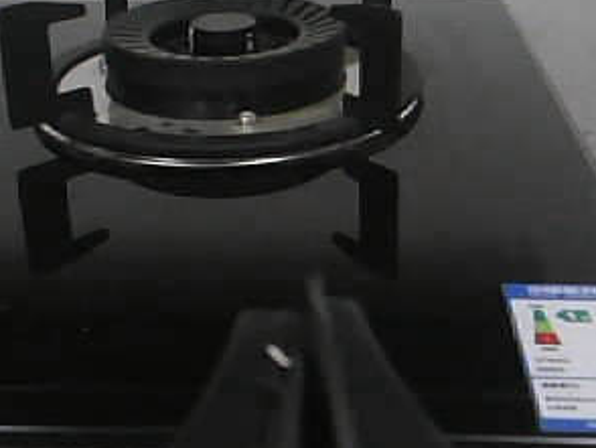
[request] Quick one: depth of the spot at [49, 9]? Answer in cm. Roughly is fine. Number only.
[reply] 38
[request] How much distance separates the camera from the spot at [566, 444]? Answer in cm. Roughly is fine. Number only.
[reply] 24
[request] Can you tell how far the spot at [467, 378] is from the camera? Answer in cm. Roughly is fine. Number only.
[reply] 26
